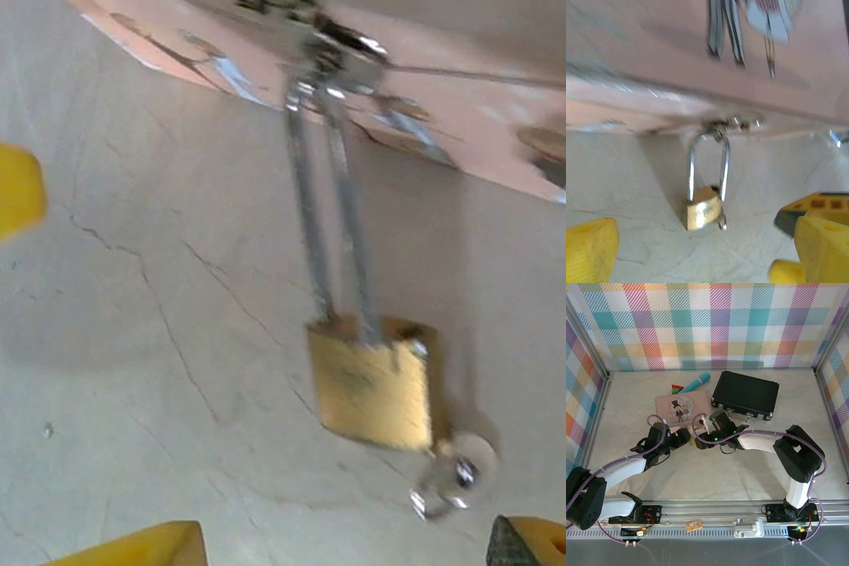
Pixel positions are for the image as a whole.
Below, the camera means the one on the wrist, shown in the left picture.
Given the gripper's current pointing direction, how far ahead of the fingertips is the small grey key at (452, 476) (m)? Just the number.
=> 0.043
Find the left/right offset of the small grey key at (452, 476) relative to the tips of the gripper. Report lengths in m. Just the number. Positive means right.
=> +0.023
